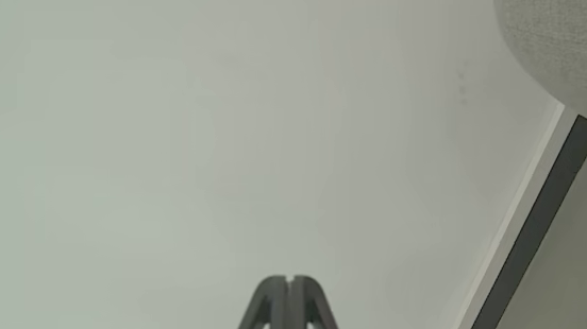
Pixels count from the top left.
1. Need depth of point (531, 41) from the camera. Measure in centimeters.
I'd say 35 cm.
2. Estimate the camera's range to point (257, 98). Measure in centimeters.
Its depth is about 64 cm.
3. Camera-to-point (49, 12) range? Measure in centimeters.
The camera is 59 cm from point (49, 12).
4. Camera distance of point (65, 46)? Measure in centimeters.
Maybe 60 cm.
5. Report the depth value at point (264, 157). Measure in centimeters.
67 cm.
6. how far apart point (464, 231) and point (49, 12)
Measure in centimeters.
Estimated: 58 cm.
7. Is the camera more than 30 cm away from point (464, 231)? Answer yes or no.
yes
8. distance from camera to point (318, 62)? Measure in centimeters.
64 cm or so.
